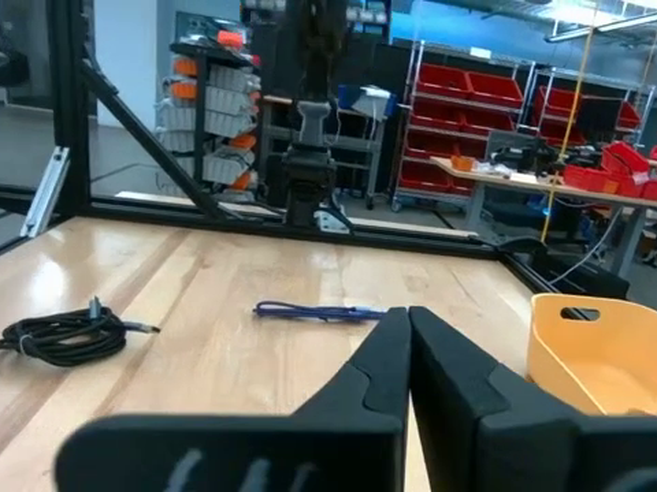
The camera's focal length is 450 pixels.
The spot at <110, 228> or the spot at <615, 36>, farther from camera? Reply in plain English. Comparing the spot at <110, 228> with the spot at <615, 36>, the object at greater depth is the spot at <615, 36>.
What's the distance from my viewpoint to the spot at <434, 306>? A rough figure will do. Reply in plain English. Measured from the camera, the spot at <434, 306> is 57 cm away.
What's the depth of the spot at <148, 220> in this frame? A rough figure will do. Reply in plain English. The spot at <148, 220> lies at roughly 73 cm from the camera.
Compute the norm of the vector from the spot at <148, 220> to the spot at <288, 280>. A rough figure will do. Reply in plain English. The estimated distance from the spot at <288, 280> to the spot at <148, 220> is 29 cm.
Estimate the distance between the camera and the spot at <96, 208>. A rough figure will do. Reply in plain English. The camera is separated from the spot at <96, 208> by 73 cm.
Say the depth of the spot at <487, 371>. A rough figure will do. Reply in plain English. The range from the camera to the spot at <487, 371> is 7 cm.
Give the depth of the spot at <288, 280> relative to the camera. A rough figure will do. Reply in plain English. The spot at <288, 280> sits 59 cm from the camera.
